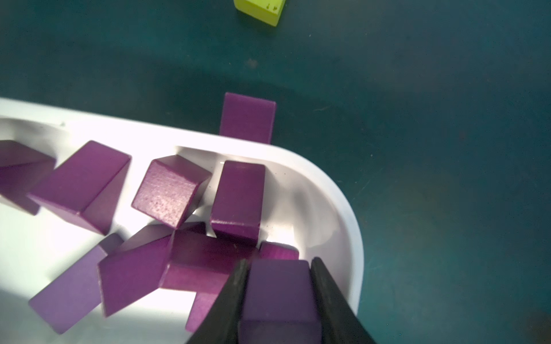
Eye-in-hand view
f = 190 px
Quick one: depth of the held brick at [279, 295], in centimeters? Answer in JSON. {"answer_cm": 7.6}
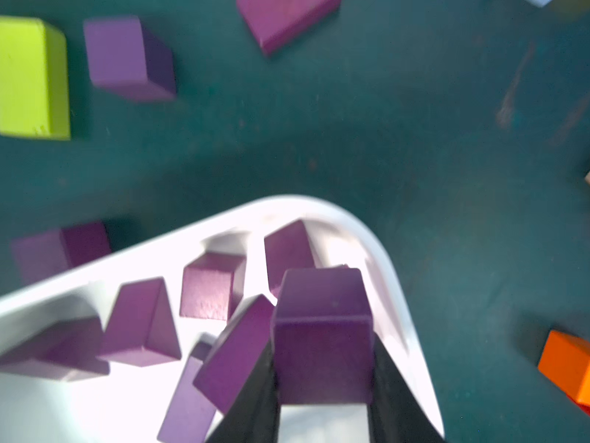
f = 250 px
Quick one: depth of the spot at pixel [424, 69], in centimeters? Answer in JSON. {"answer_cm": 15.4}
